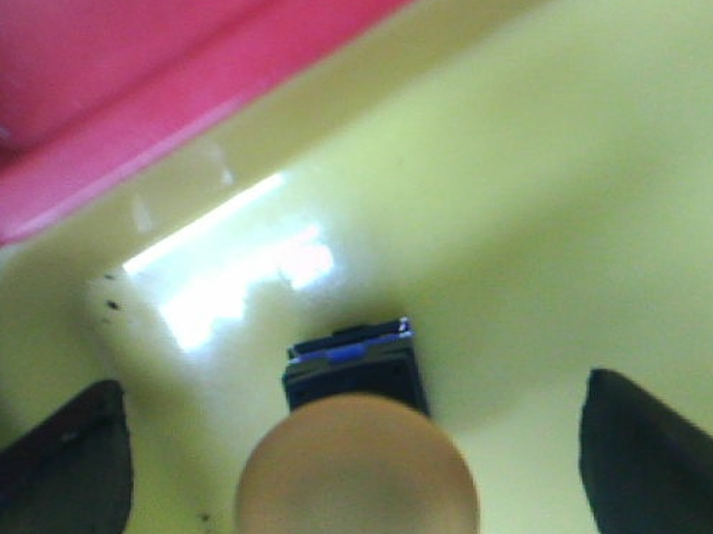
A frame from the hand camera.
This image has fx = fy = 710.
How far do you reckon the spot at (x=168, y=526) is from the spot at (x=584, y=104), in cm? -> 14.8 cm
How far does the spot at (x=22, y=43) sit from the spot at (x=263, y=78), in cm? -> 7.5 cm
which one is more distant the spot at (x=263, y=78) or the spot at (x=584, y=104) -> the spot at (x=584, y=104)
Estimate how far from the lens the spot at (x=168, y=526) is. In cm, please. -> 18.2 cm
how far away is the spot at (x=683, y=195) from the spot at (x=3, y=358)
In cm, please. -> 16.4 cm
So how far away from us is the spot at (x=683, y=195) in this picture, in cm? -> 17.8 cm
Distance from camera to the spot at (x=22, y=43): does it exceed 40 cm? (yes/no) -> no
